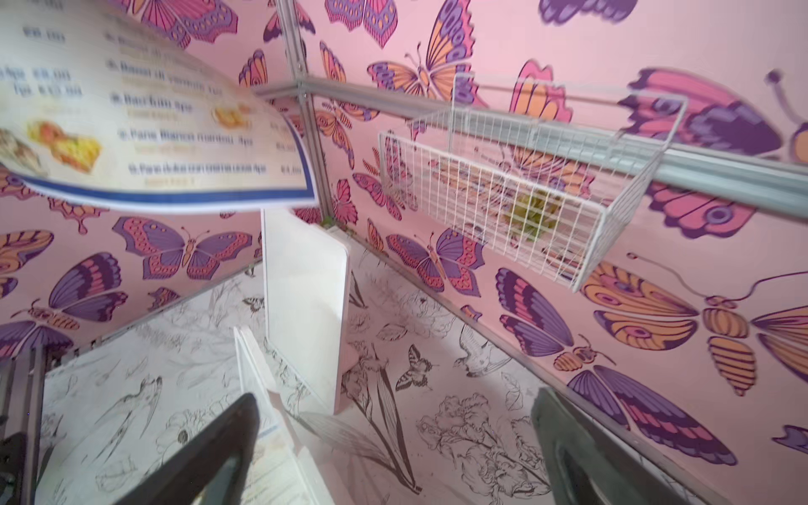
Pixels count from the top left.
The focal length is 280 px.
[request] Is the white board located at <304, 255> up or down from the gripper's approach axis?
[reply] Down.
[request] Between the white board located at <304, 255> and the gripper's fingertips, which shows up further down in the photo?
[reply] The gripper's fingertips.
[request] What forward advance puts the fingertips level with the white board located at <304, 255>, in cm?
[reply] 32.0 centimetres.
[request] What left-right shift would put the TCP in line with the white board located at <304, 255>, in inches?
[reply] Left 5.7 inches.
